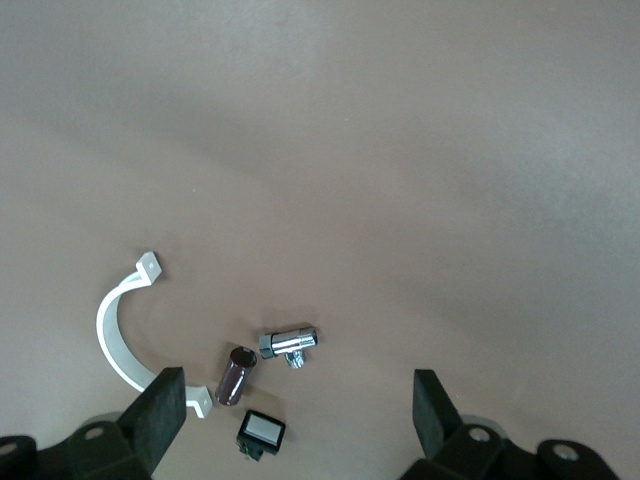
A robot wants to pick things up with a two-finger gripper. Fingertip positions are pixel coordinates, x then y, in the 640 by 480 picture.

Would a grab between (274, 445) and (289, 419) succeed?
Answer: Yes

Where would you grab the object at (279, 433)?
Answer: [[232, 405], [294, 446]]

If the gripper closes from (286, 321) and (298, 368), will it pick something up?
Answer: Yes

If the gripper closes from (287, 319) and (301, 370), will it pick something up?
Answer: Yes

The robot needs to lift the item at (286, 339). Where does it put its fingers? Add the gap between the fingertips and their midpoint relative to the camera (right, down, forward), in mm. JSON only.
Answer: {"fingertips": [[272, 319], [306, 370]], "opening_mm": 70, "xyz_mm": [-35, 106, 405]}

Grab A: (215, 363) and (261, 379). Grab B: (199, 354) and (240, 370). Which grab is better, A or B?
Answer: A

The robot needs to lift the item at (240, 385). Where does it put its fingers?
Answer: [[218, 363], [258, 380]]

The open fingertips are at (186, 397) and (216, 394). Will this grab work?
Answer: Yes

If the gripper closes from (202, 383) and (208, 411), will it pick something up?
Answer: Yes

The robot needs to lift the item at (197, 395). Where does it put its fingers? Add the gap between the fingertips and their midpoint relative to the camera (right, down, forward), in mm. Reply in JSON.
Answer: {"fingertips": [[184, 381], [222, 411]], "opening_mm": 57, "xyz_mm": [-139, 177, 448]}

